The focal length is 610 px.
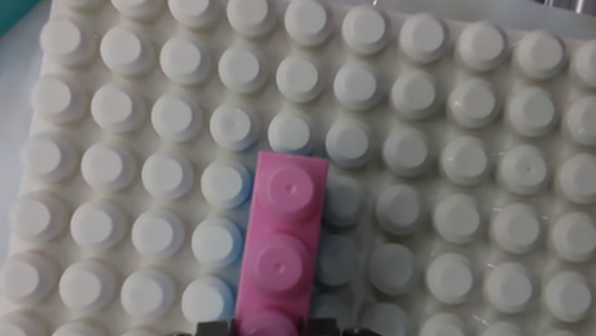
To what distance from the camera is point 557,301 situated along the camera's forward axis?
1.089 feet

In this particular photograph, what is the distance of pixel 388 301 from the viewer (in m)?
0.334

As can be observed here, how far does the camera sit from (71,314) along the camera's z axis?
32.2 cm

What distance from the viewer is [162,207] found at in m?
0.330

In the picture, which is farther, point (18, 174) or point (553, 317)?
point (18, 174)

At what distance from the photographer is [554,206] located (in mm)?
339

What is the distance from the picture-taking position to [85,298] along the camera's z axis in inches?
12.51

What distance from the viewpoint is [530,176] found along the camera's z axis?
1.098 ft

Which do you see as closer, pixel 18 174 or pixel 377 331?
pixel 377 331

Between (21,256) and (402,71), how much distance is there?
0.740ft

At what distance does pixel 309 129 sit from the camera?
1.082 feet

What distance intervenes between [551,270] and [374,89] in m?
0.136

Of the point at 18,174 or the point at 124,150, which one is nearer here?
the point at 124,150

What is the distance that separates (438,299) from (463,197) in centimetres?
5.6

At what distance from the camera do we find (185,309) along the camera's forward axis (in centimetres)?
32.2

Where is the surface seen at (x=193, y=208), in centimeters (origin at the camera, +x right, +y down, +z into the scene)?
(-5.6, 2.2, 33.1)

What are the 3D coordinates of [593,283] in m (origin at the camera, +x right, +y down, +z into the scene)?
(0.158, 0.062, 0.338)

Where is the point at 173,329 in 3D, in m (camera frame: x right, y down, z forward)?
(-0.066, 0.086, 0.325)

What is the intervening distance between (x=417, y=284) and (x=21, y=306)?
0.210 m

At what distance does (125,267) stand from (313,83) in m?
0.141

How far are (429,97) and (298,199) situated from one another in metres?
0.115
